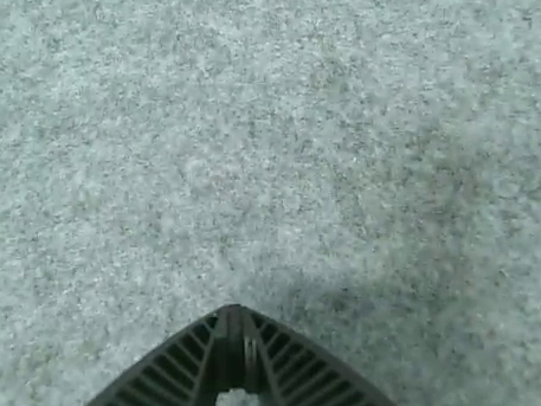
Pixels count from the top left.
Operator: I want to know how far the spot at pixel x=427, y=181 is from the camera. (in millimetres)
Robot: That's 168 mm.
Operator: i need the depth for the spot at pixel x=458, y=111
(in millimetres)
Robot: Maybe 177 mm.
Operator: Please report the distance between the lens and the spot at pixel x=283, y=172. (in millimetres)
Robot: The spot at pixel x=283, y=172 sits about 172 mm away.
